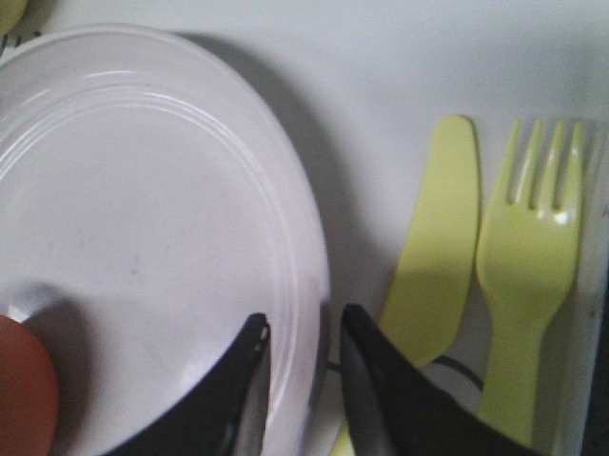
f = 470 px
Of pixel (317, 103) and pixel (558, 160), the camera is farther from pixel (317, 103).
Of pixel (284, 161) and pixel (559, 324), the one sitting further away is pixel (284, 161).
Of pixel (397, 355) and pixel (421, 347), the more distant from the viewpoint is pixel (421, 347).
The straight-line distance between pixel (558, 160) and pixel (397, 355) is 8.0 cm.
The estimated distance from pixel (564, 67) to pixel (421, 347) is 9.2 cm.
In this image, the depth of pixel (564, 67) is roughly 13.8 cm.
